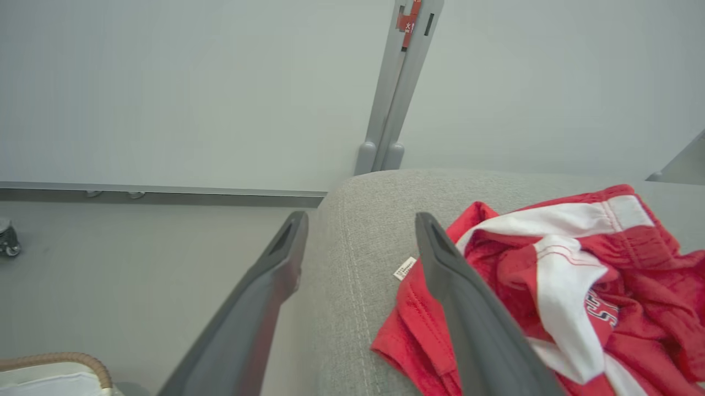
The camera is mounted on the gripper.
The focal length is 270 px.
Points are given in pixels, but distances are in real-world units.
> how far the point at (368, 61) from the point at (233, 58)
around 23.9 centimetres
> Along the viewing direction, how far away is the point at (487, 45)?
around 50.6 centimetres
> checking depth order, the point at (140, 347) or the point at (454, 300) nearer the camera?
the point at (454, 300)
